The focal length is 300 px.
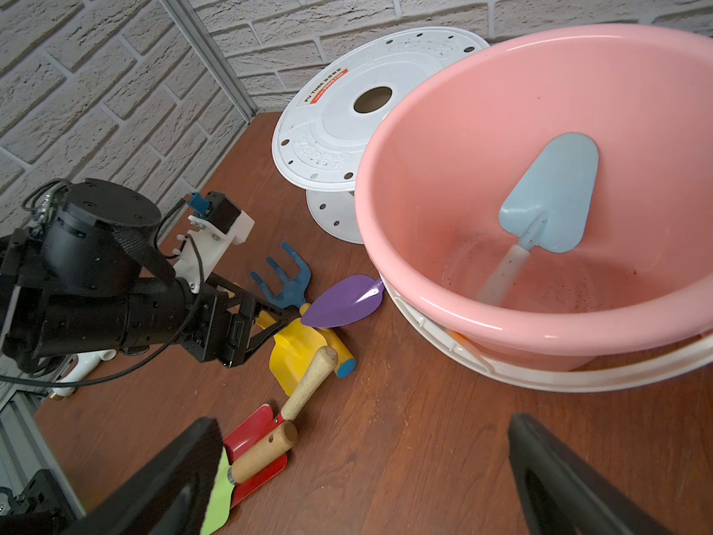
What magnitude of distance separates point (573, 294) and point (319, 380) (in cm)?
26.1

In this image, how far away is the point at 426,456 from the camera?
27.1cm

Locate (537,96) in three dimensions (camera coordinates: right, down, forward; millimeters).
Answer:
(137, -120, 219)

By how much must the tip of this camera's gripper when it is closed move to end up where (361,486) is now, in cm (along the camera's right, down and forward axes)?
(0.2, 13.9, 18.4)

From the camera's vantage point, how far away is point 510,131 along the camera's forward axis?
0.781 ft

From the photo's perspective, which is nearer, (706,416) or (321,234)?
(706,416)

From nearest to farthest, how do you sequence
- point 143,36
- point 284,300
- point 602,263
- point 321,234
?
point 602,263
point 284,300
point 321,234
point 143,36

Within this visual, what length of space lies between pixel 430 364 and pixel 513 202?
167 mm

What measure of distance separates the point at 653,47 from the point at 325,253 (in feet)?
1.171

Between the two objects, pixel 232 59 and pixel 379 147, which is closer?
pixel 379 147

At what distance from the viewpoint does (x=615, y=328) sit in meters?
0.114

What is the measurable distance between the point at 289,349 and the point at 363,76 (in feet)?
1.216

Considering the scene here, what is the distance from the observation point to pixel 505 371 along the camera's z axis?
0.596 ft

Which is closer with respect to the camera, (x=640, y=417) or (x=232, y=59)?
(x=640, y=417)

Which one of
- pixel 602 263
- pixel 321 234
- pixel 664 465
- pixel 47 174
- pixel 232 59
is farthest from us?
pixel 232 59

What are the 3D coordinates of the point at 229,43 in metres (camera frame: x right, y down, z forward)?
(-0.284, -0.472, 0.676)

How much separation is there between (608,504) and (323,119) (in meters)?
0.442

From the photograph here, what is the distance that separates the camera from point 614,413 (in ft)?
0.765

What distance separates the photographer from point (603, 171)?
0.743ft

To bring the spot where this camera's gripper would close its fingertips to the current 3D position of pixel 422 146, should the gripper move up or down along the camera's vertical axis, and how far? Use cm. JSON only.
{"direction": "up", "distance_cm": 14.0}

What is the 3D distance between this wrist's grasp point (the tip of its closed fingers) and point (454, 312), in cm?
6.7

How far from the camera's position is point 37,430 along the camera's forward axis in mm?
490

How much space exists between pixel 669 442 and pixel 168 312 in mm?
421

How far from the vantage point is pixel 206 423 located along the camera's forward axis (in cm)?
9.2

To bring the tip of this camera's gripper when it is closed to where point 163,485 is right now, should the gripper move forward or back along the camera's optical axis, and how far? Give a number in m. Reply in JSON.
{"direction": "back", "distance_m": 0.024}

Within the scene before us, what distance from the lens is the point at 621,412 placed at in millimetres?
232

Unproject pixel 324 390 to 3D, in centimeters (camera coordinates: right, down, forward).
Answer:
(-3.5, 12.7, 33.7)
